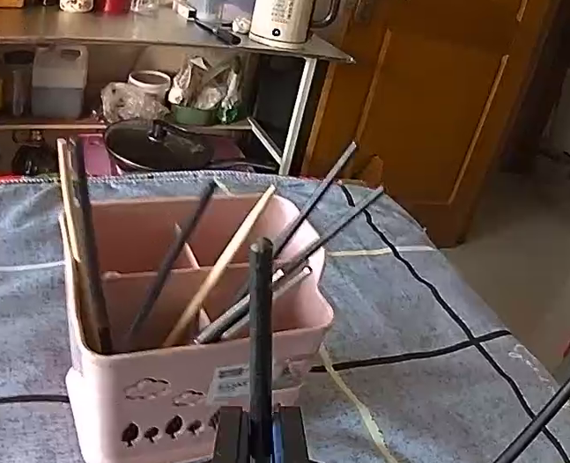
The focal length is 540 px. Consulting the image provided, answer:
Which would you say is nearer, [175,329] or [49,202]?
[175,329]

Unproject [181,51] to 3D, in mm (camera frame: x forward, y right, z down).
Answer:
(1656, -328, -584)

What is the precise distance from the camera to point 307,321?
1.113 feet

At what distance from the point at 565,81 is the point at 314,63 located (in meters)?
2.52

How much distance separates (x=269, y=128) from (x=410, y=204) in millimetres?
624

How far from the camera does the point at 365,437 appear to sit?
37.7 cm

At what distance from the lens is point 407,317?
0.51m

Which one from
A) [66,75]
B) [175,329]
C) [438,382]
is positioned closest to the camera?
[175,329]

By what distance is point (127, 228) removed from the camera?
12.55 inches

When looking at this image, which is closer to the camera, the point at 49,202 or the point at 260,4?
the point at 49,202

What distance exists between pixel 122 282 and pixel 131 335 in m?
0.03

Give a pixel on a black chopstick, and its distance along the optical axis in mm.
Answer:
(261,317), 119 mm

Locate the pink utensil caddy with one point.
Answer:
[173,414]

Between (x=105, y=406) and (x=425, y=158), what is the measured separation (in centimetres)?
170.7

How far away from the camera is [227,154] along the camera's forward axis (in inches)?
63.09

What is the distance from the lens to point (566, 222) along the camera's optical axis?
112.30 inches

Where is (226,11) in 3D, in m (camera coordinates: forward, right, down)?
(1.421, -0.156, -0.616)

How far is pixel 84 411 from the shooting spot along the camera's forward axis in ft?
1.00

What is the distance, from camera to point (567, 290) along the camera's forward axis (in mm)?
2174
